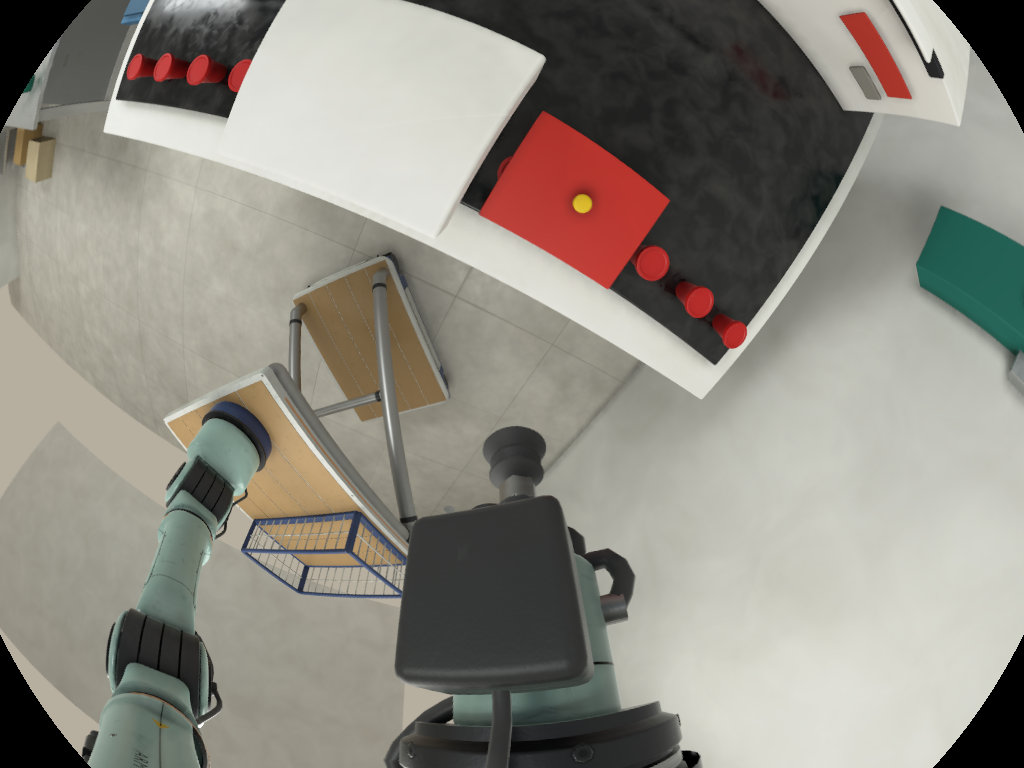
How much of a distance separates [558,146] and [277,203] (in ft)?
4.612

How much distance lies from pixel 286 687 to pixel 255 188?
433.6 centimetres

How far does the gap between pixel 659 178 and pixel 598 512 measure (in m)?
1.434

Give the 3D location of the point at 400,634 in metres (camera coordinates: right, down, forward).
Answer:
(-0.019, 0.042, 0.045)

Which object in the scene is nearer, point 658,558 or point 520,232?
point 520,232

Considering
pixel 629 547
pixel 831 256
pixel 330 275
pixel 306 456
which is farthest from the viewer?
pixel 330 275

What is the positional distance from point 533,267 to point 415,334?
3.065 ft

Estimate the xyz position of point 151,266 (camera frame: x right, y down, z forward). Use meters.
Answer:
(-2.105, -0.686, 1.117)

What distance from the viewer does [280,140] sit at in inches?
10.36

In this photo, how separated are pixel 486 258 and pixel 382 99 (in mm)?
318

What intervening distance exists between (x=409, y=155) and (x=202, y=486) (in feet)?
1.982

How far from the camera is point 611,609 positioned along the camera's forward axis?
0.071 metres

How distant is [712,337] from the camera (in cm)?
62.4

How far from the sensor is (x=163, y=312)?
1.286 m

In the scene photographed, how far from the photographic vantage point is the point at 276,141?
10.34 inches

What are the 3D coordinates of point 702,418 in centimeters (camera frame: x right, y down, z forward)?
(74.3, 13.5, 119.5)

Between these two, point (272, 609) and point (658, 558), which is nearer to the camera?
point (658, 558)

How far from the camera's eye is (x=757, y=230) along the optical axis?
1.619ft

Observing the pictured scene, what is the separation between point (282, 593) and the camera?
9.328 ft

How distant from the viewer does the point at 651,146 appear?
0.421m

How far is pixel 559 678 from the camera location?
3.6 centimetres

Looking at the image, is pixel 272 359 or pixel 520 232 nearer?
pixel 520 232

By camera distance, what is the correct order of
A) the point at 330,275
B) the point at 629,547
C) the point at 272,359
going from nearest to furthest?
the point at 629,547 < the point at 330,275 < the point at 272,359
